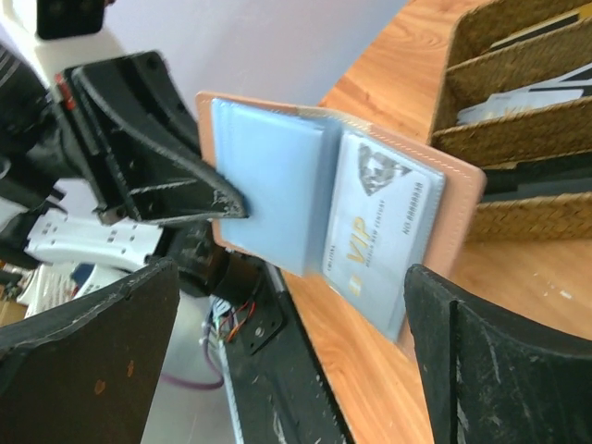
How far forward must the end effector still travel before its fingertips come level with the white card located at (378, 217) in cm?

3.4 cm.

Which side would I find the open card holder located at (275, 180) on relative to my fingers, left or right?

Left for the open card holder located at (275, 180).

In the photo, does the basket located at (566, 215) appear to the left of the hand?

No

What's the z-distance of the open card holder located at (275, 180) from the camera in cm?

About 21.1 cm.

